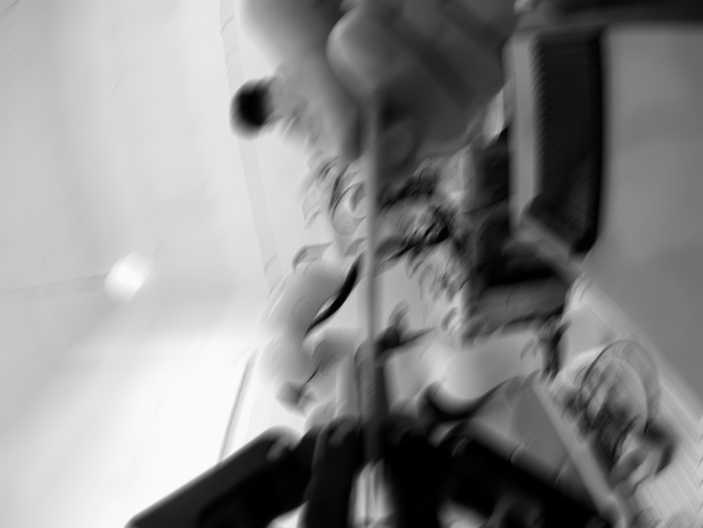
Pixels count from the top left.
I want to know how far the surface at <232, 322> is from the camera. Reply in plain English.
Looks like 4.93 m.
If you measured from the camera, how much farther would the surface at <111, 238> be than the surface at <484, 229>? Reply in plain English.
About 2.94 m further away.
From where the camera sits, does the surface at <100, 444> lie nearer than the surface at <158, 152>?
Yes
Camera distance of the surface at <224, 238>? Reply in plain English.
5.29 m, roughly.
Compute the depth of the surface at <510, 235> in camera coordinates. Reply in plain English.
The camera is 2.06 m from the surface at <510, 235>.
